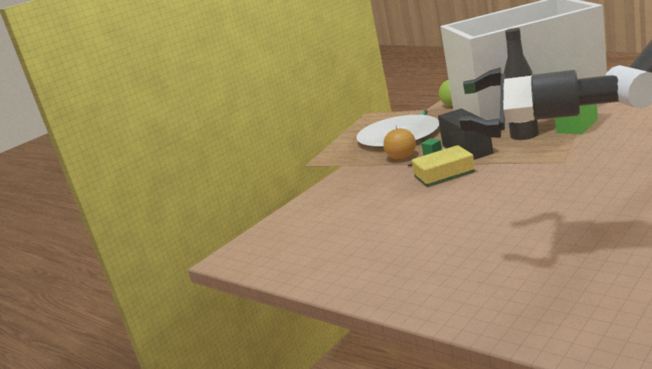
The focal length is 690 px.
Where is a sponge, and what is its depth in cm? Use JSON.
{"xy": [443, 166], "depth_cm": 133.9}
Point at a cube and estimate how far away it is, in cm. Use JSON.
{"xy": [430, 146], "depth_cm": 146.9}
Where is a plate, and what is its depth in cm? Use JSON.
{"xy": [406, 121], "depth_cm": 170.6}
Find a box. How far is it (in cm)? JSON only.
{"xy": [463, 138], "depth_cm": 140.3}
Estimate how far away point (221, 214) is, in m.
1.675
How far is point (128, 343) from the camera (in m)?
2.321
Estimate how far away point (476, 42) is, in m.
1.455
